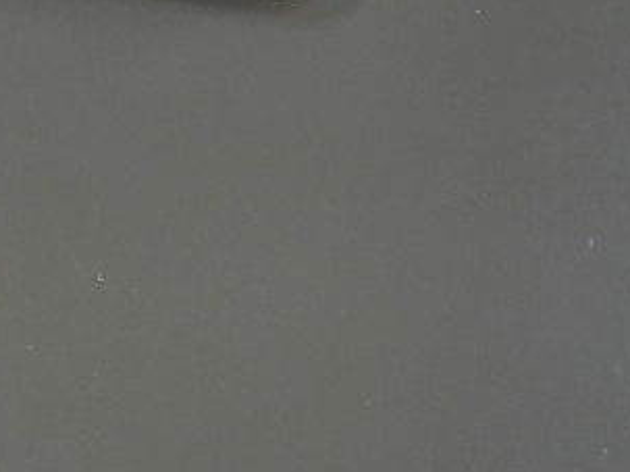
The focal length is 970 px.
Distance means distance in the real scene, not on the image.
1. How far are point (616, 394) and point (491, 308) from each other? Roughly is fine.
approx 0.06 m
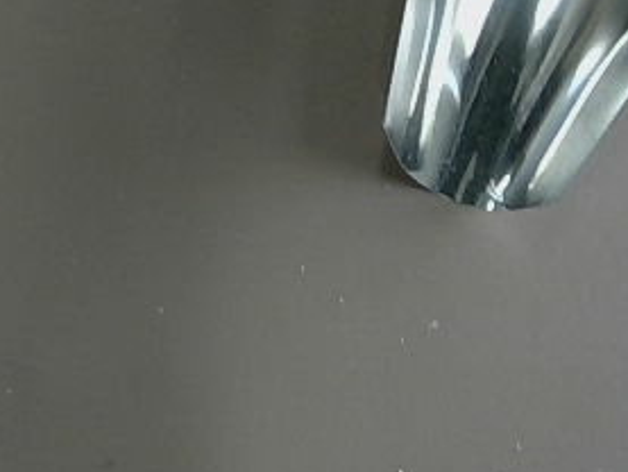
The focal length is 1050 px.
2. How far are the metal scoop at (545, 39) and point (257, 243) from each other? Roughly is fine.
approx 0.13 m
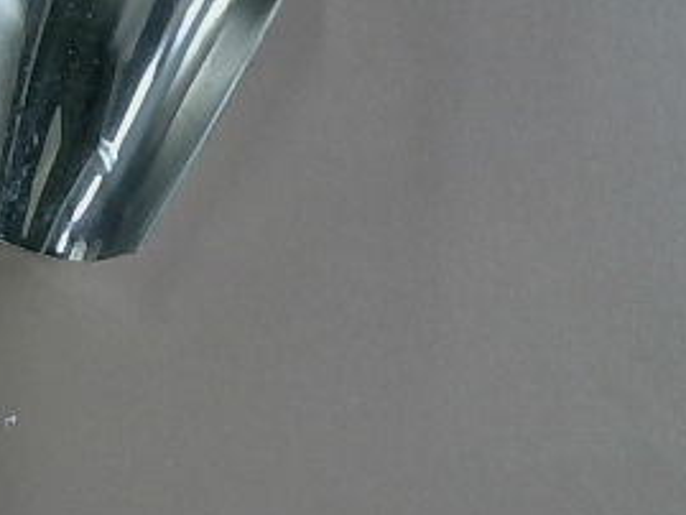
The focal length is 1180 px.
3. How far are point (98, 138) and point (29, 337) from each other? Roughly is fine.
approx 0.06 m
